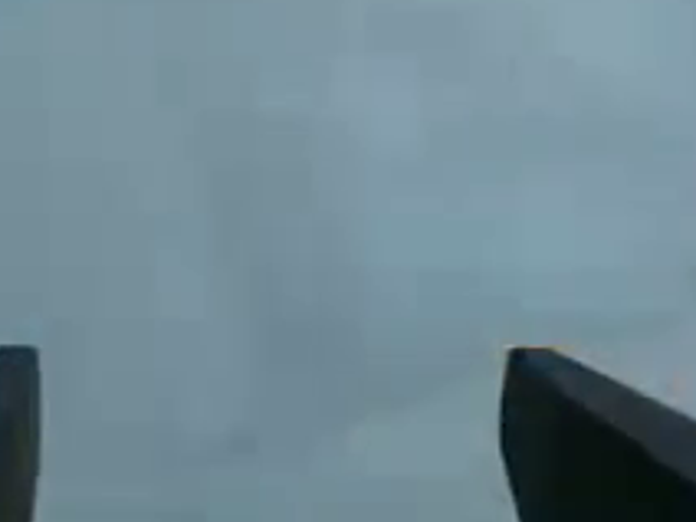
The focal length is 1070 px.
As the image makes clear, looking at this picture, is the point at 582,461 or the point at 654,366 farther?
the point at 654,366

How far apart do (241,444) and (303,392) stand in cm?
1.7

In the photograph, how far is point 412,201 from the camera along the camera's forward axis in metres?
0.239

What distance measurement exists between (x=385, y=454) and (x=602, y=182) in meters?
0.078

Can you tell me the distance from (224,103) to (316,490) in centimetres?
8.9

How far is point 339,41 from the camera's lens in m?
0.250

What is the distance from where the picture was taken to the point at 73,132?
0.775 ft

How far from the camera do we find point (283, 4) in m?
0.251

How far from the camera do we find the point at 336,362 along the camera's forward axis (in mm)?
227

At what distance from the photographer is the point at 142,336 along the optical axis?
0.224 m

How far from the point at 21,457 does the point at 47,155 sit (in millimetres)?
150

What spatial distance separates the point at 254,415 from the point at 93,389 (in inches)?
1.35

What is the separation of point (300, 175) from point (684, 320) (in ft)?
0.287

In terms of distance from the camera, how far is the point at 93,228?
0.755 ft

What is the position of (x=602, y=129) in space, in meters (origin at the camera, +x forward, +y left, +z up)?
(0.249, -0.056, 0.030)

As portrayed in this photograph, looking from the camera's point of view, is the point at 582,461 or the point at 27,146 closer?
the point at 582,461

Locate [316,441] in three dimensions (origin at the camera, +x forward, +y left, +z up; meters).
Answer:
(0.221, 0.007, -0.037)

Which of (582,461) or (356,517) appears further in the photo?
(356,517)

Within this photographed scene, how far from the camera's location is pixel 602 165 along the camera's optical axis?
0.246 metres

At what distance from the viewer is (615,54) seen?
0.837 feet

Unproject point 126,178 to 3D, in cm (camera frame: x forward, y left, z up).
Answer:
(23.4, 5.0, 1.8)
